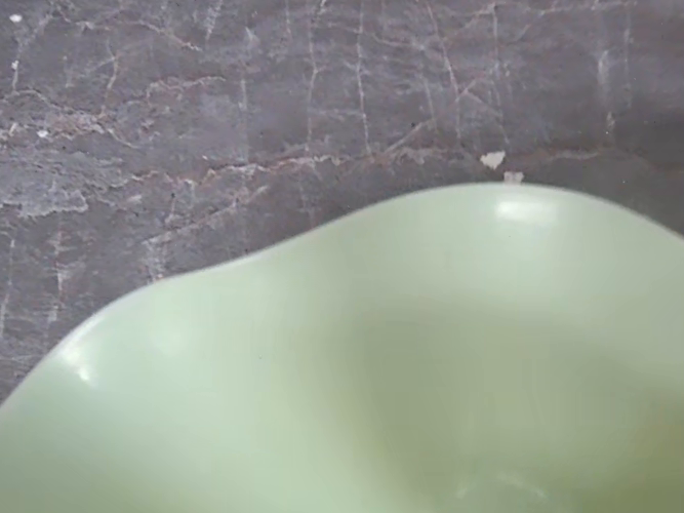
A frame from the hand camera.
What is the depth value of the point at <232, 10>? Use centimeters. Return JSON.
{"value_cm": 21.3}

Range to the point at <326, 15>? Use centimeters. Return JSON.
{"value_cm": 20.3}

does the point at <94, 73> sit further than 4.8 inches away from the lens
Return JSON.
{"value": true}

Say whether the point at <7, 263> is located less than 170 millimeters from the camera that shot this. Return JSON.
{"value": false}

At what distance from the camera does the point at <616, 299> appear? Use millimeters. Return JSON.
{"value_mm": 102}

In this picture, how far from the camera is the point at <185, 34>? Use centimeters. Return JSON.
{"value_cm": 21.6}

